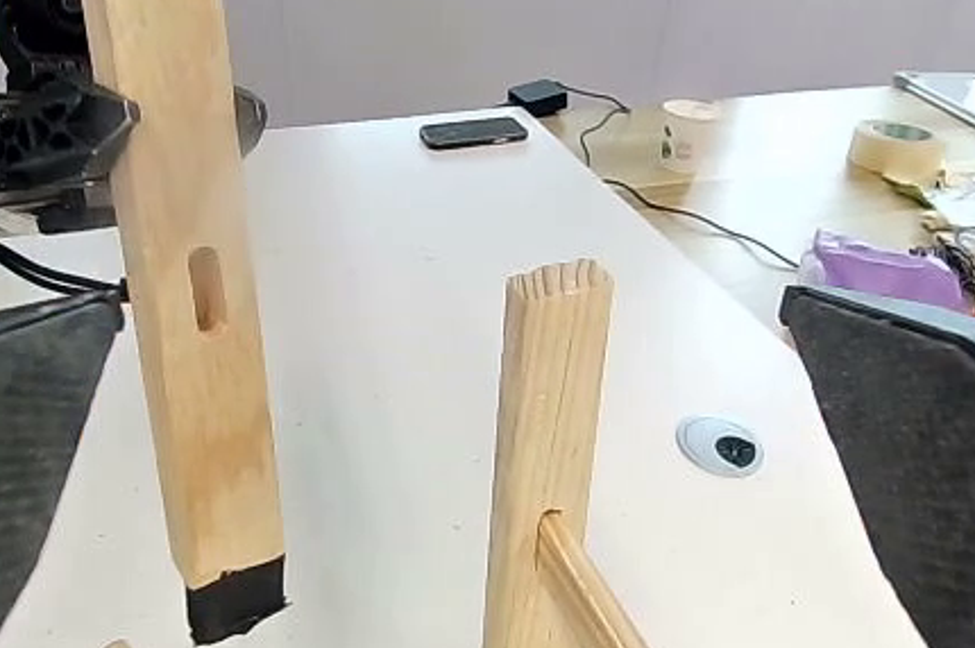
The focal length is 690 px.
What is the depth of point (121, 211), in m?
0.207
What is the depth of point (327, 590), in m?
0.394
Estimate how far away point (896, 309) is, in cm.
8.0
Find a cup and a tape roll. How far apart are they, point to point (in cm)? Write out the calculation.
Cup: pixel (688, 132), depth ≈ 96.1 cm
Tape roll: pixel (899, 150), depth ≈ 98.1 cm
Offset in the image plane ≈ 30.6 cm
Depth offset = 98.1 − 96.1 = 2.0 cm
Straight-line distance = √(offset in the image plane² + depth offset²) = √(30.6² + 2.0²) = 30.7 cm
